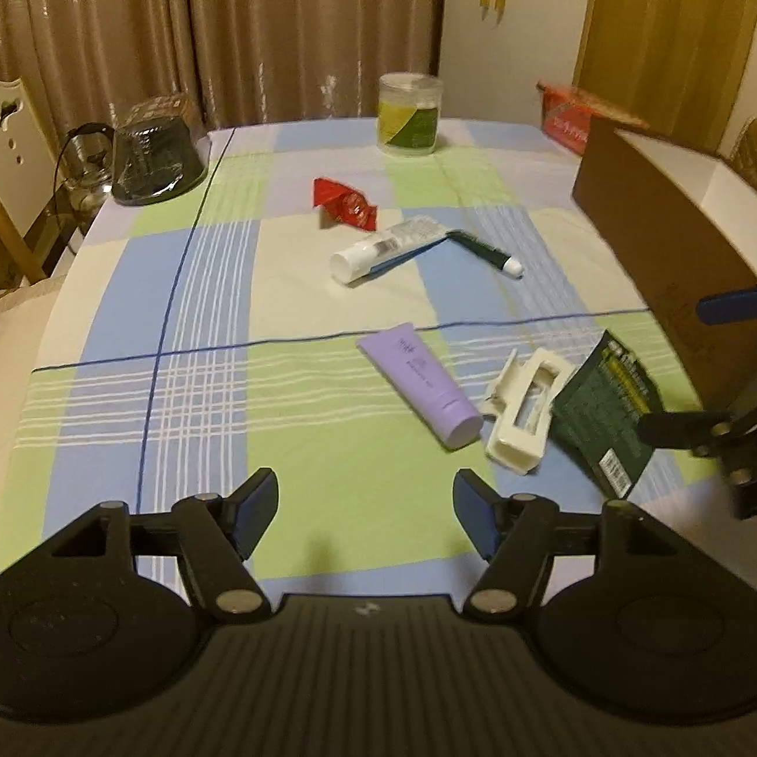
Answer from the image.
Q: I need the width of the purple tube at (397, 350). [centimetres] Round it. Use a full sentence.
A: The true width of the purple tube at (397, 350) is 3 cm.
